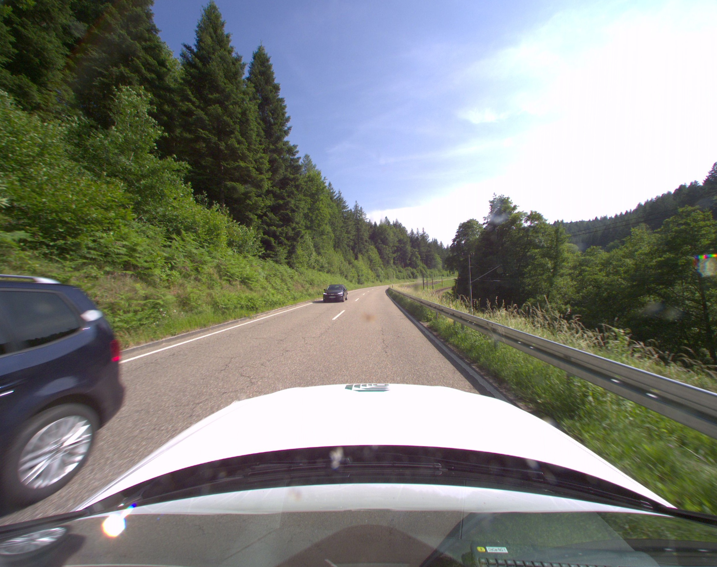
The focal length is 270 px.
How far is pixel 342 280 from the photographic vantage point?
60762 millimetres

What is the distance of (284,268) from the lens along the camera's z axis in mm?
23384

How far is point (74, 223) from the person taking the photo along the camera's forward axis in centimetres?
712

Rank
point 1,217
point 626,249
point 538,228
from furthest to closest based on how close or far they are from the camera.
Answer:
point 538,228
point 626,249
point 1,217

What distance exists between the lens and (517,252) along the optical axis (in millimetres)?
60935

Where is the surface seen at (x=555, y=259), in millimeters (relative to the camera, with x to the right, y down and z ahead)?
(31439, -3628, 43853)

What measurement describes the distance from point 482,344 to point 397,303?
15.2 m

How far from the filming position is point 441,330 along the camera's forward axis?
7.85 m

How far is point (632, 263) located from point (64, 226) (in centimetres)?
4396

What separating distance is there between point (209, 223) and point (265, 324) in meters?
6.80

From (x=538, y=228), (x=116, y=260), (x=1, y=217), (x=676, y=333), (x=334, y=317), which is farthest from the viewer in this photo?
(x=538, y=228)

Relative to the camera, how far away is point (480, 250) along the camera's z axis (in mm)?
60999

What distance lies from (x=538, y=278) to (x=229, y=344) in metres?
51.2

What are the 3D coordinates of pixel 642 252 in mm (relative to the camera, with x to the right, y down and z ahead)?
(30278, -3138, 29131)

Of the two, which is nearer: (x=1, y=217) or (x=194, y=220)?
(x=1, y=217)

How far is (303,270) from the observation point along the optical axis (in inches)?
1215

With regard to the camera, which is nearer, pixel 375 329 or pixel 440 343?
pixel 440 343

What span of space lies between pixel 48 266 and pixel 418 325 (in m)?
10.6

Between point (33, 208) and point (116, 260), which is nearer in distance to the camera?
point (33, 208)

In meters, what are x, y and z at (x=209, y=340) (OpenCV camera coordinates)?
(-4.43, 1.66, 7.70)

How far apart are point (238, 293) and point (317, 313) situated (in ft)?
13.0

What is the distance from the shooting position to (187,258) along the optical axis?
40.8ft

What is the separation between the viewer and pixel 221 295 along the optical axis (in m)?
11.1
